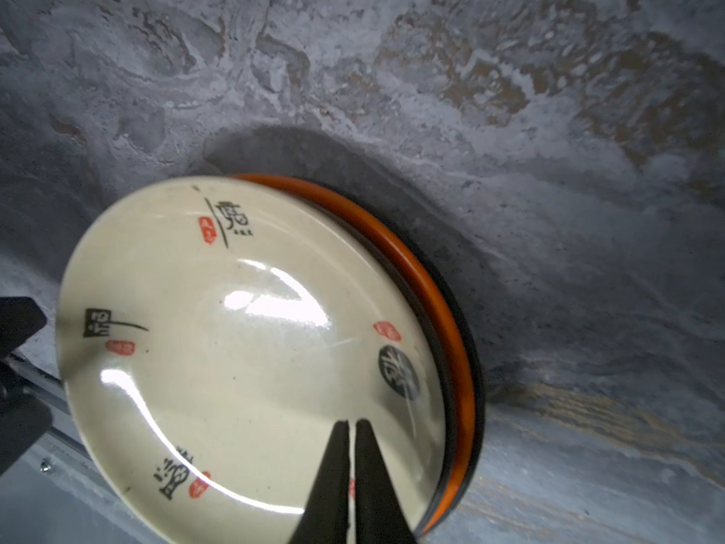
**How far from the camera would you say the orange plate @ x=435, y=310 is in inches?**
3.6 in.

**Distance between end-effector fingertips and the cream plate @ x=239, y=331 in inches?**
2.3 in.

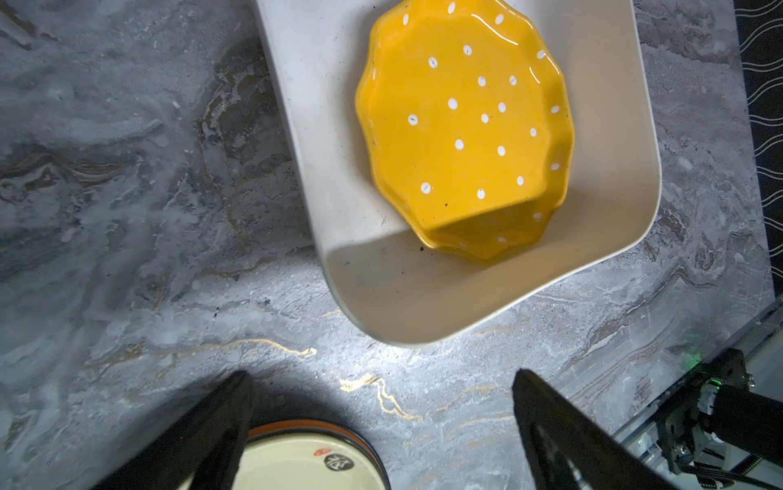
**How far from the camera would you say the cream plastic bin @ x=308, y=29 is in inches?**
7.4 in.

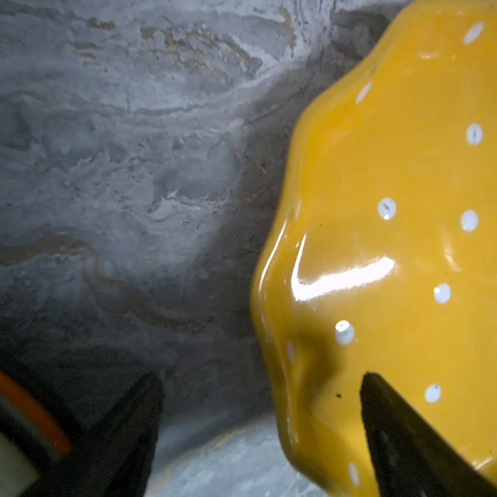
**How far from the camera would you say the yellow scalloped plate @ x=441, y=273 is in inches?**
4.5 in.

